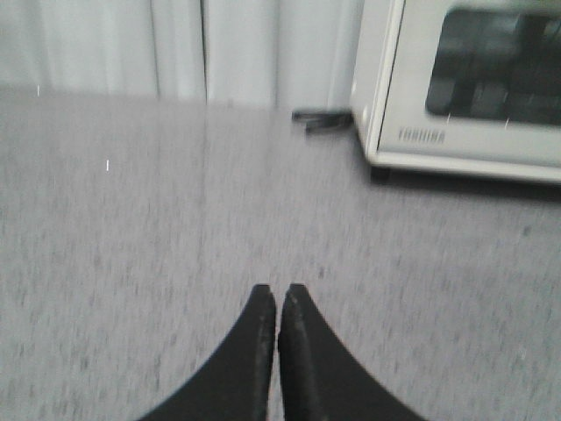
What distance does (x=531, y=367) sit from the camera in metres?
0.222

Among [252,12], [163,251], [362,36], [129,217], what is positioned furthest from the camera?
[252,12]

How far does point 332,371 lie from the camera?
0.074 metres

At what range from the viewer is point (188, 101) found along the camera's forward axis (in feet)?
2.173

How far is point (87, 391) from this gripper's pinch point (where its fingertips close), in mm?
125

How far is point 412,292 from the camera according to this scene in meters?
0.271

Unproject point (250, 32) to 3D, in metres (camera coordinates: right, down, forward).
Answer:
(-0.044, -0.232, 0.626)

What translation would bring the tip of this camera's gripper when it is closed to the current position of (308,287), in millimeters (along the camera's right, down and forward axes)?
(17, 26, 153)

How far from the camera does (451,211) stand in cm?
38.0

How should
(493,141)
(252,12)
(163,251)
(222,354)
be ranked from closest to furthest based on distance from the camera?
(222,354) < (163,251) < (493,141) < (252,12)

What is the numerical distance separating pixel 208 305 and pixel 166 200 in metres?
0.139

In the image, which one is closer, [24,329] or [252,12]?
[24,329]

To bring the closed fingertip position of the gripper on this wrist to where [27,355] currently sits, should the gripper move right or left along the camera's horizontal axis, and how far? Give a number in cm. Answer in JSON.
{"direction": "left", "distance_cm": 12.0}

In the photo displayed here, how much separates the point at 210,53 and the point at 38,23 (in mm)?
254

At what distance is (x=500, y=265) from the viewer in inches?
11.98

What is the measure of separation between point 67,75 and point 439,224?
58.8cm

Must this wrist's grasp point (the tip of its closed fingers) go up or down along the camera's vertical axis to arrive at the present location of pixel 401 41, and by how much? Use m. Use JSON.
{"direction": "up", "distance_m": 0.157}

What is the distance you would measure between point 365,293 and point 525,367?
8.9 centimetres

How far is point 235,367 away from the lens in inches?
2.92

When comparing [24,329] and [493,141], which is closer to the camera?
[24,329]

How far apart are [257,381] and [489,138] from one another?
1.208 ft

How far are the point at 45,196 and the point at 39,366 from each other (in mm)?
188

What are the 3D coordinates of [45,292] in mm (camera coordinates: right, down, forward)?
(-134, 57, 248)

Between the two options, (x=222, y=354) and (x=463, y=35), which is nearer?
(x=222, y=354)

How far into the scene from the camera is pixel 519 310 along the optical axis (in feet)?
0.857

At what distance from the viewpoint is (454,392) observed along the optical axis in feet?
0.670

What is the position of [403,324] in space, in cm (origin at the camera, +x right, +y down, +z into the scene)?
(6.9, 7.4, 24.3)
